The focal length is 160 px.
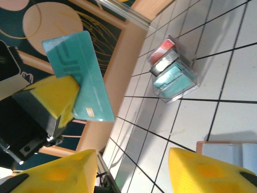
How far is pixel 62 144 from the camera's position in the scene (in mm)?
738

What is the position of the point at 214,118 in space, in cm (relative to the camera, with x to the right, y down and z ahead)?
(15.0, 3.5, 27.5)

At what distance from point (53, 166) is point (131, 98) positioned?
58.7cm

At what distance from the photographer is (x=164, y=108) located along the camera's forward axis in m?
0.419

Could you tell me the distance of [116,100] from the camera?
0.812 metres

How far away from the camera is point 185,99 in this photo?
0.358 m

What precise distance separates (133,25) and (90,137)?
0.625 m

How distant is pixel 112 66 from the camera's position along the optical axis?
0.810 meters

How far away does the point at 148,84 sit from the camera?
0.560 metres

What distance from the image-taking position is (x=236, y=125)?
0.773 feet

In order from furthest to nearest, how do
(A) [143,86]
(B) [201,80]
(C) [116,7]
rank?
1. (C) [116,7]
2. (A) [143,86]
3. (B) [201,80]

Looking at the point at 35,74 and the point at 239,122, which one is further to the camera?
the point at 35,74

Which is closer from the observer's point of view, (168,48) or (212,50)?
(212,50)

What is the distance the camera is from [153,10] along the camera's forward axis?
76.3cm

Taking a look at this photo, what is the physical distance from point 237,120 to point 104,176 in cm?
52.3

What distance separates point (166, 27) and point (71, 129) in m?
0.607

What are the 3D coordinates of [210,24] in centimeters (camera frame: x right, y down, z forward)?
(19.4, -17.4, 37.2)

